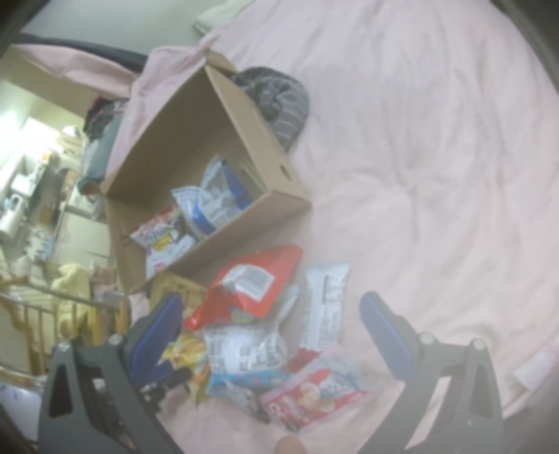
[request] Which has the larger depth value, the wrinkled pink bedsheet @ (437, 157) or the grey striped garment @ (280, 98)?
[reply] grey striped garment
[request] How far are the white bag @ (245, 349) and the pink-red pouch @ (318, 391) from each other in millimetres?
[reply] 72
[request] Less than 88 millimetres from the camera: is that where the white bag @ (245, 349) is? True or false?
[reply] false
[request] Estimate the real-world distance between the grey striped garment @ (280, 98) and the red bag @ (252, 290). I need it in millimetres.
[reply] 242
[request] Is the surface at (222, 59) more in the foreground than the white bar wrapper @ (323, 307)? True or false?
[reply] false
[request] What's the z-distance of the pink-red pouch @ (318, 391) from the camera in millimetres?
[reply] 132
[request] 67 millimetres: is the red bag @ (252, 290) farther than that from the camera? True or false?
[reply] true
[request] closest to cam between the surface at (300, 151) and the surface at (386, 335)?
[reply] surface at (386, 335)
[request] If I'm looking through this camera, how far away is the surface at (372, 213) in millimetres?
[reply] 183
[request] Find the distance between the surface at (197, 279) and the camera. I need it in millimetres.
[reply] 293
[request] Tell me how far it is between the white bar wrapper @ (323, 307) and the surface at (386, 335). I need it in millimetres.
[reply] 100
